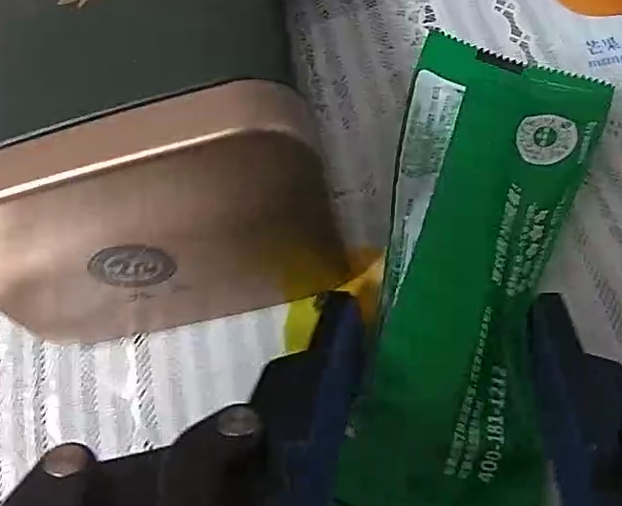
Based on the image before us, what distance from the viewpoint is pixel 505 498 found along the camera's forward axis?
4.15 inches

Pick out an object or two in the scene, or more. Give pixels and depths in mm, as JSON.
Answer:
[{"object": "green sachet", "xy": [481, 262], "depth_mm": 115}, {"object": "dark green tin", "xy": [118, 90], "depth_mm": 90}]

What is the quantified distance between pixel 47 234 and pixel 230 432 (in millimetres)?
47

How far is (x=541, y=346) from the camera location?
0.10m

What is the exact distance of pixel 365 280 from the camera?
13.6 centimetres

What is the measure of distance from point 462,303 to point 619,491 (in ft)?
0.18

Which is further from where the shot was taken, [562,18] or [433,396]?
[562,18]

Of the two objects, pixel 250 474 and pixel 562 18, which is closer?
pixel 250 474

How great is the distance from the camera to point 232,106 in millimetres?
85

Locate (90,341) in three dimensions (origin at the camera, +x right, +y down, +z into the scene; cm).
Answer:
(-5.5, 2.3, 13.7)

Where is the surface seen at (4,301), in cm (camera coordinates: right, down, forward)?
(-6.6, 1.2, 11.4)

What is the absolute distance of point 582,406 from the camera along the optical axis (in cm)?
8.0

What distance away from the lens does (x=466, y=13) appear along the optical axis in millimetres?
167

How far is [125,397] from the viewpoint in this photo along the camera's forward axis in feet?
0.44

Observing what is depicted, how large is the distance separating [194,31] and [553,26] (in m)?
0.12

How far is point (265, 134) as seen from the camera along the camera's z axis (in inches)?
3.36

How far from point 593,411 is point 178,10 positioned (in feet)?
0.31

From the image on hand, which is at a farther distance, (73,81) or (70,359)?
(70,359)
